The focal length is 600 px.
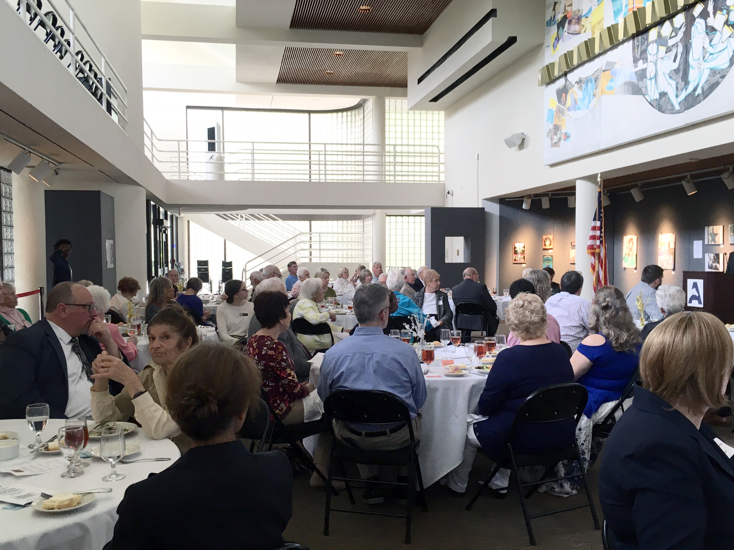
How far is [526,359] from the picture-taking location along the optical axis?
3353 mm

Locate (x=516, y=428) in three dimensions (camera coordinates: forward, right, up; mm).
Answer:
(3335, 833, -857)

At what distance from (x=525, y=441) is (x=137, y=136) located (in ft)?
33.8

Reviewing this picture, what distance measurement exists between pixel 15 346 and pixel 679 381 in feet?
9.38

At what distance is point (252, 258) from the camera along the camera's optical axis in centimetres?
2339

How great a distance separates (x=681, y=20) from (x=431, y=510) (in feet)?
21.1

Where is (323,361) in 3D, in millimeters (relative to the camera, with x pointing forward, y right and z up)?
(3574, -262, -517)

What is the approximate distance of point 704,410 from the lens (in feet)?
5.43

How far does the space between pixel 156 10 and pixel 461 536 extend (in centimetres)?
1327

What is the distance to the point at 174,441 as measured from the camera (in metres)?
2.85

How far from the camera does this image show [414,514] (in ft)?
12.1

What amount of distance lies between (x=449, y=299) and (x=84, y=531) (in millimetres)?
7817

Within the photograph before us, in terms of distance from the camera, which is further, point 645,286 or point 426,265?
point 426,265

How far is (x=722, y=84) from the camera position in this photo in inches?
255

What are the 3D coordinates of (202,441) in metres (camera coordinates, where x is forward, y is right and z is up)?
(1.57, -0.43, -0.44)

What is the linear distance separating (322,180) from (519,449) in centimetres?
1689

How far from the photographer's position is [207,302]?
10650 mm

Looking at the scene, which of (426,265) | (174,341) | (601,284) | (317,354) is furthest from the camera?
(426,265)

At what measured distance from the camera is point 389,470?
3.68 m

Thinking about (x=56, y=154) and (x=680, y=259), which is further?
(x=680, y=259)

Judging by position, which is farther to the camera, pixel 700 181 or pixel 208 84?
pixel 208 84

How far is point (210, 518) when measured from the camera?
4.74ft

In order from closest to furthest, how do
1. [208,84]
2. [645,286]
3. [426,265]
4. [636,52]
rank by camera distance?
[645,286] < [636,52] < [426,265] < [208,84]
